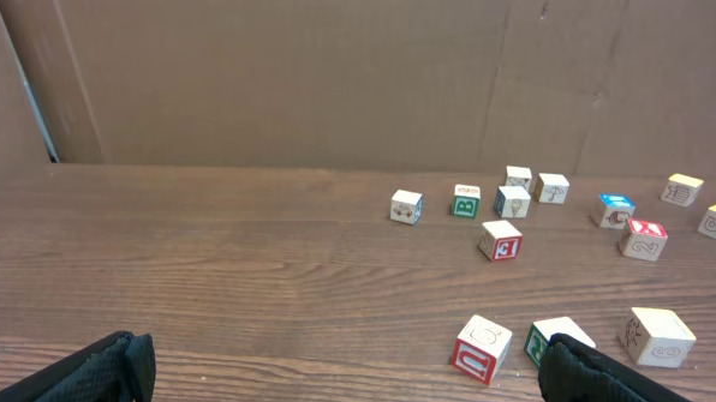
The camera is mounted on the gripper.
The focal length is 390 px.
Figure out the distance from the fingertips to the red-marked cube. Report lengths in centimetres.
21.3
